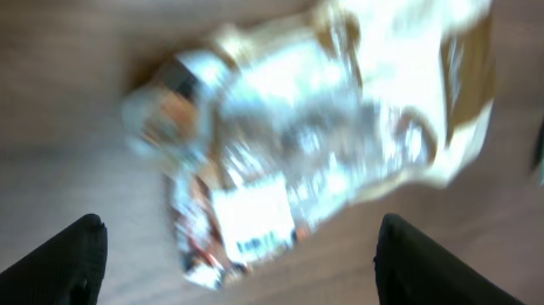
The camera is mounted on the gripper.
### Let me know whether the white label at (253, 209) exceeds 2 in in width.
No.

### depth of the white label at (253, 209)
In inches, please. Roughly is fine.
8

